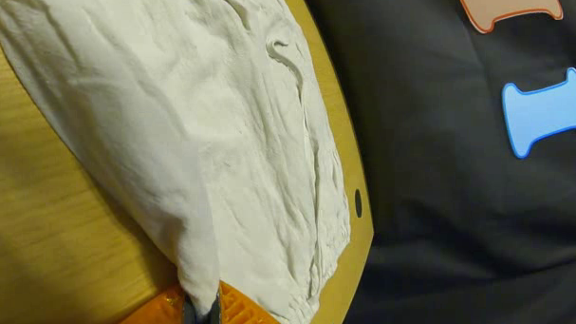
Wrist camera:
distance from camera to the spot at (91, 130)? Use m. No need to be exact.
0.09
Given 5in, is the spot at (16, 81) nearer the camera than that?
yes
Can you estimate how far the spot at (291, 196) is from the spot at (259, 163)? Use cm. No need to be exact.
4
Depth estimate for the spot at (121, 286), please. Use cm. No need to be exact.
10
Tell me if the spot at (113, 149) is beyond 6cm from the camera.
yes
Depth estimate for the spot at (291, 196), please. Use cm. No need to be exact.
22
